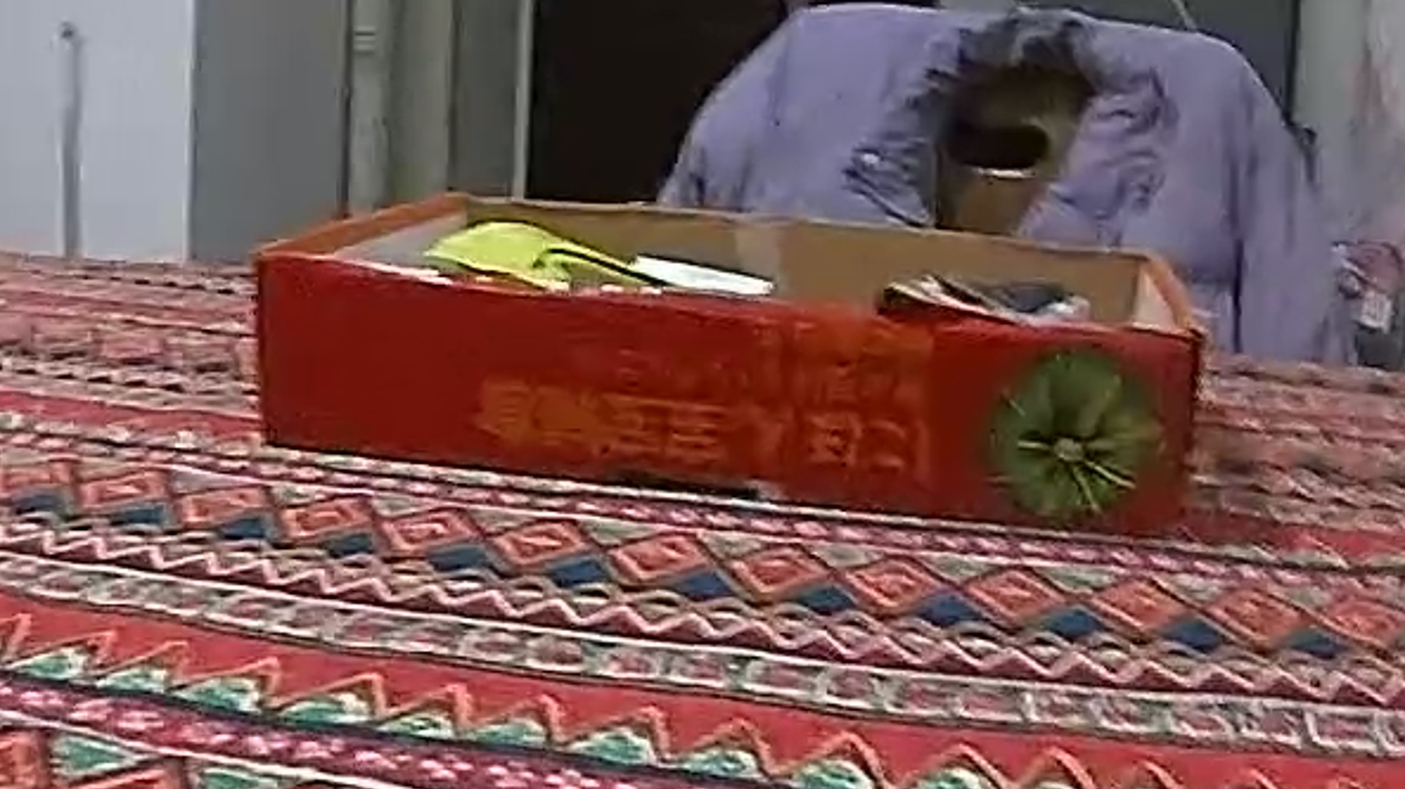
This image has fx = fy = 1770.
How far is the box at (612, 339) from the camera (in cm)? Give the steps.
Real size ≈ 32.6 cm
Edge pixels: (255, 302), (1196, 401)
Apparent size = sqrt((1196 - 255)^2 + (401 - 302)^2) = 946 px
Distance from the camera = focal length * real size / apparent size = 1770 * 32.6 / 946 = 61.0 cm
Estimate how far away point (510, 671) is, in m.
0.436
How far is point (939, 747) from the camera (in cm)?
39.9
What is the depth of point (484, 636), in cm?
46.0
